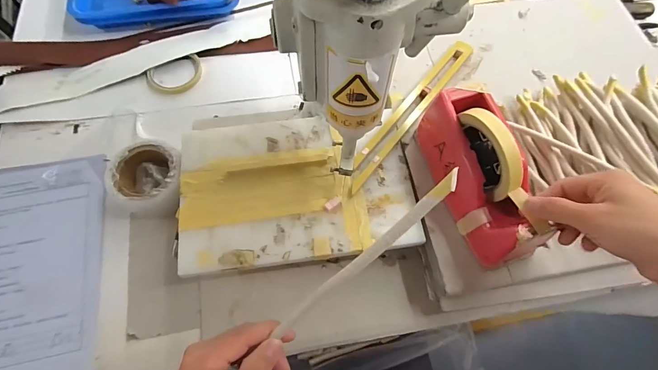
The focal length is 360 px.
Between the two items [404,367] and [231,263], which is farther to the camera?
[404,367]

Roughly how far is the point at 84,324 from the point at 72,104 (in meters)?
0.335

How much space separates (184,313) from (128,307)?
0.070m

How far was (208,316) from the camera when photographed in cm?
45.5

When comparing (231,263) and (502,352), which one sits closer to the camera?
(231,263)

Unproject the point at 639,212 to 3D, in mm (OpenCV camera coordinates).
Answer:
(249, 22, 284)

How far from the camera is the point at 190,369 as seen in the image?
0.280m

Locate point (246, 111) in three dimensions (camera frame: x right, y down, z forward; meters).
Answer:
(-0.136, -0.121, 0.588)

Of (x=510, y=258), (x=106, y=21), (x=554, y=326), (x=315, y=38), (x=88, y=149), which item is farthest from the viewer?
(x=554, y=326)

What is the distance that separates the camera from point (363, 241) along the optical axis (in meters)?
0.438

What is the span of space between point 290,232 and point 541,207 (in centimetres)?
27.3

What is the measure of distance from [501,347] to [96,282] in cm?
120.6

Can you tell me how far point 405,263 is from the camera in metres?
0.487

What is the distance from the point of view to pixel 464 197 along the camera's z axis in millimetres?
415

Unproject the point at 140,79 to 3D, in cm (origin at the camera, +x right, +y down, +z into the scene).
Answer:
(-31.0, -17.3, 59.0)

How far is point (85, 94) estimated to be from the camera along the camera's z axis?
571mm

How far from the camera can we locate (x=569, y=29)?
58.4cm

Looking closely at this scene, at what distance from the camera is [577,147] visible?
0.453 m

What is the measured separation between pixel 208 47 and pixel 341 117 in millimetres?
404

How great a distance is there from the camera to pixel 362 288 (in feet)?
1.580

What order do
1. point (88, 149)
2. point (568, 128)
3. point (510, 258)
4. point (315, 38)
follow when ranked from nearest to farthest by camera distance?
point (315, 38) → point (510, 258) → point (568, 128) → point (88, 149)

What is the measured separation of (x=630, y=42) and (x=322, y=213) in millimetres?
586

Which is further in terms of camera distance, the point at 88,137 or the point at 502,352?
the point at 502,352
